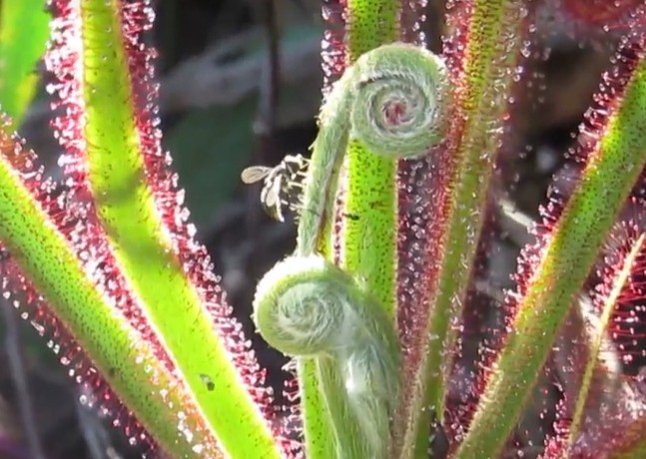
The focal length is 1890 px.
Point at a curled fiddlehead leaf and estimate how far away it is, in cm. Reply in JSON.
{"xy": [376, 121], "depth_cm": 12.5}
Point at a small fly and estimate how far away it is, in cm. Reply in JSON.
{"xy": [279, 184], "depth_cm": 13.4}
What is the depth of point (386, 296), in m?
0.133
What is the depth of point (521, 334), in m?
0.133
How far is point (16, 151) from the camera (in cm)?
13.5
